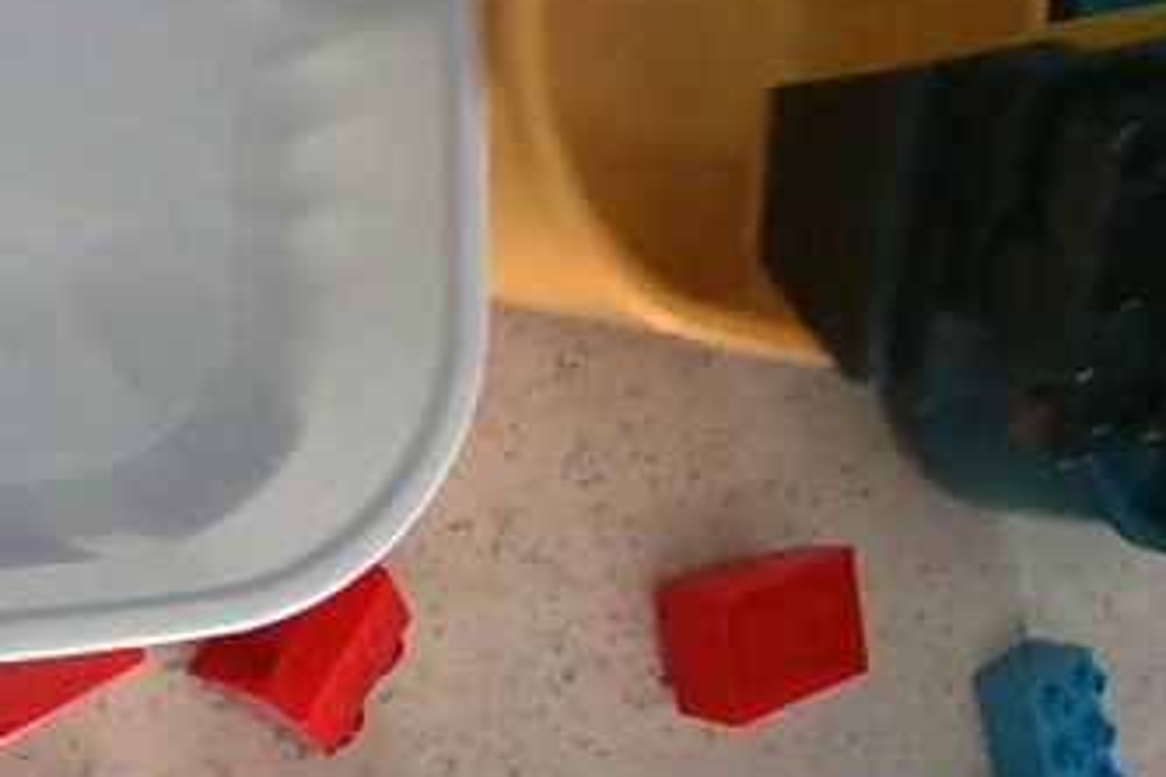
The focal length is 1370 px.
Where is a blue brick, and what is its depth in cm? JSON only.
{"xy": [1052, 736], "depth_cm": 38.3}
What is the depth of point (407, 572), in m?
0.288
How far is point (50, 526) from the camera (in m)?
0.244
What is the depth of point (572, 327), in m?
0.315
